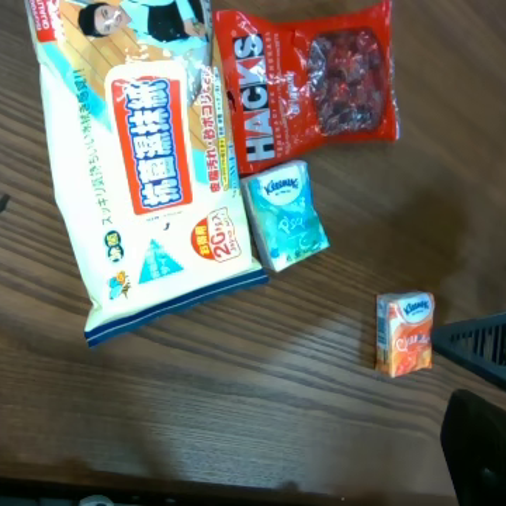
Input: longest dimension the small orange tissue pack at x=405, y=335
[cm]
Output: Approximately 7.7 centimeters.
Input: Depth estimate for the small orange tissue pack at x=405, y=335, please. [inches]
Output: The small orange tissue pack at x=405, y=335 sits about 16.4 inches away.
